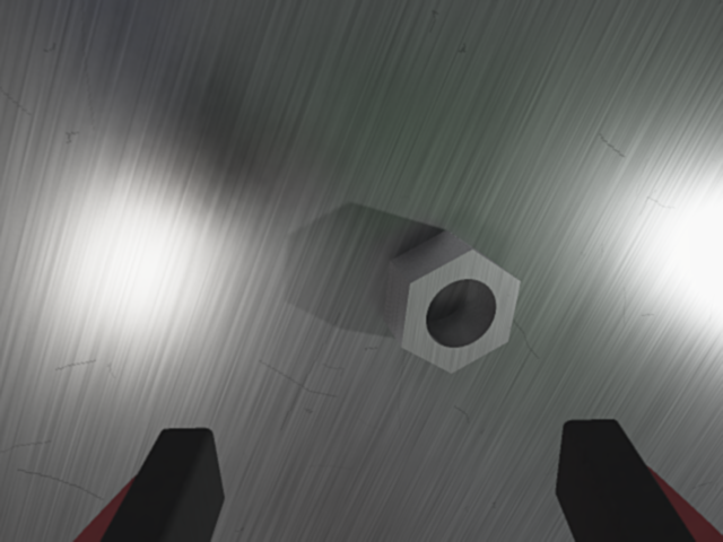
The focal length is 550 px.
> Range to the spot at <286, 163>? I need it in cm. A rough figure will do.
16 centimetres
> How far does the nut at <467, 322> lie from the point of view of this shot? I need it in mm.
192 millimetres
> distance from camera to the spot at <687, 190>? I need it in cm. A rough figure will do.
21 centimetres
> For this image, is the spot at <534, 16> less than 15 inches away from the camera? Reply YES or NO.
YES
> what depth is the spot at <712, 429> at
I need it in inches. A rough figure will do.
10 inches
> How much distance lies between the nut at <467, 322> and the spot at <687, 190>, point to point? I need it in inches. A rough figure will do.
4 inches
